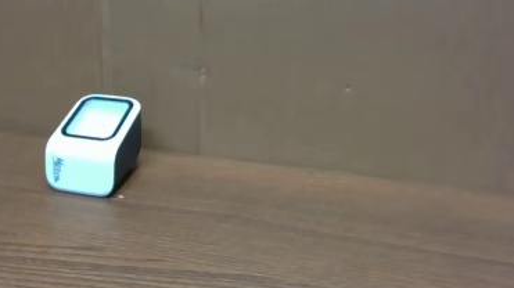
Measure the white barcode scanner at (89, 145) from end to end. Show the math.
True span: about 11.4 cm
Edges: (47, 145), (140, 145)
Span in the image = 140 - 47 = 93 px
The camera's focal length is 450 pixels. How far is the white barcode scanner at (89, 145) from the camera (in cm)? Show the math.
Distance from the camera = focal length * true span / span in the image = 450 * 11.4 / 93 = 55.2 cm
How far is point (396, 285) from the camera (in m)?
0.401
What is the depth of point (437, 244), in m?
0.463
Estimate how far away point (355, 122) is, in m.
0.586
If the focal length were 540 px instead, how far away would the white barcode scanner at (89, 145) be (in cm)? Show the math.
Distance from the camera = focal length * true span / span in the image = 540 * 11.4 / 93 = 66.2 cm
